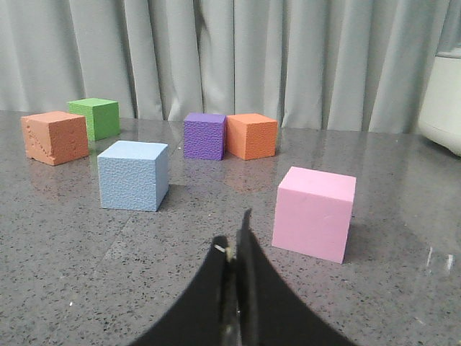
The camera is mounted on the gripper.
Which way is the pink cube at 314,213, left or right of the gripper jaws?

right

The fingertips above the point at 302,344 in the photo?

yes

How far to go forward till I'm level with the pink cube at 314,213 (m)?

0.17

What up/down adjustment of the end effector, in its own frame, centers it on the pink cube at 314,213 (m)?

down by 0.07

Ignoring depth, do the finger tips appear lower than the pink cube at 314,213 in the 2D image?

yes

